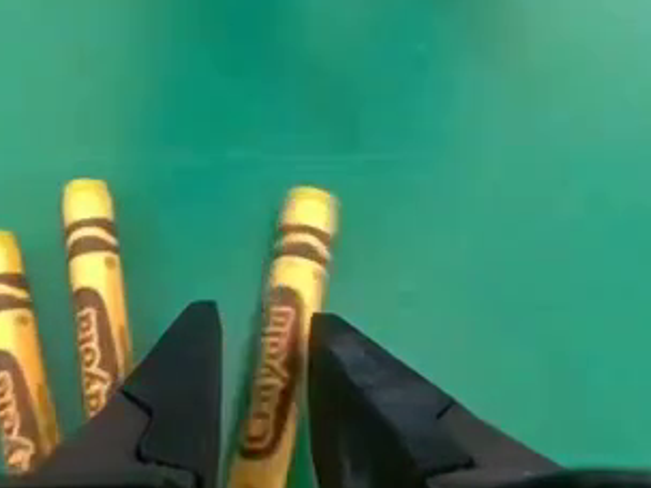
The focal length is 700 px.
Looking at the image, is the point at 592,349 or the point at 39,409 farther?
the point at 592,349

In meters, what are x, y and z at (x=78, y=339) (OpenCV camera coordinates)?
(-0.041, 0.016, 0.112)

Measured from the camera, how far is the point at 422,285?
0.14 metres

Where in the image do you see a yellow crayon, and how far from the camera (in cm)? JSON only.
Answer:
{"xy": [273, 382], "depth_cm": 11.4}

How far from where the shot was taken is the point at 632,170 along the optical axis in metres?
0.17

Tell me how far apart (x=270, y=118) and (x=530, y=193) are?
0.06m

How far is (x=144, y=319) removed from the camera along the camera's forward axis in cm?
11.9

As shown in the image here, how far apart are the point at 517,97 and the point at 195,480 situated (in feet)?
0.43

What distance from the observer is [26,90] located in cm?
13.1

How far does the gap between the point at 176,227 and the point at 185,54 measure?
1.65 inches

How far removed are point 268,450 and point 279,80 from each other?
7.9cm

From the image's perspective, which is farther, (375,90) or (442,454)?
(375,90)

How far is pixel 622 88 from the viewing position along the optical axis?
0.18 metres

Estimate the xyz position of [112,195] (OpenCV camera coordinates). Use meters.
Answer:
(-0.040, -0.009, 0.127)

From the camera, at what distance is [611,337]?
0.494ft

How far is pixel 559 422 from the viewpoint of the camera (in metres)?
0.14

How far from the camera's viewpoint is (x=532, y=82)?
17.4 cm

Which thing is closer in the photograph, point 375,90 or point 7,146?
point 7,146
